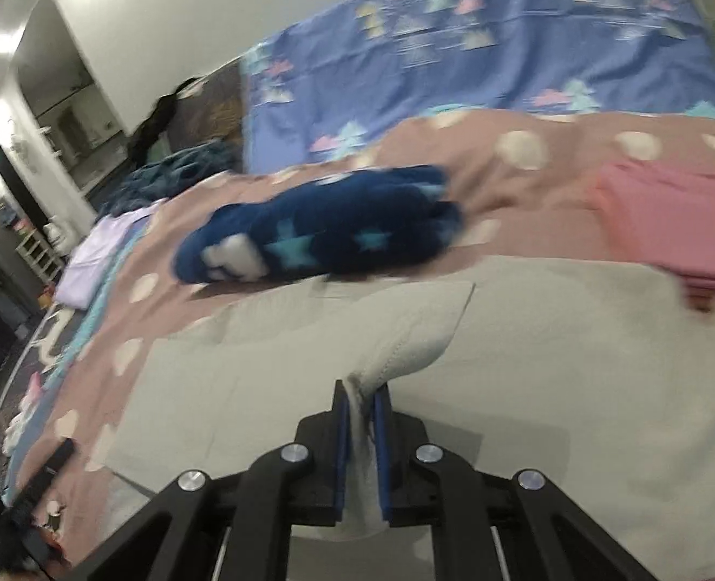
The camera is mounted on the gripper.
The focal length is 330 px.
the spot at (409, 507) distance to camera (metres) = 0.062
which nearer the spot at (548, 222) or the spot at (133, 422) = spot at (133, 422)
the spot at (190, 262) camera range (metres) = 0.424
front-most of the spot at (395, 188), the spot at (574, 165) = spot at (395, 188)
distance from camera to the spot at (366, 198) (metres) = 0.299
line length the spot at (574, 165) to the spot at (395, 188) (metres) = 0.294
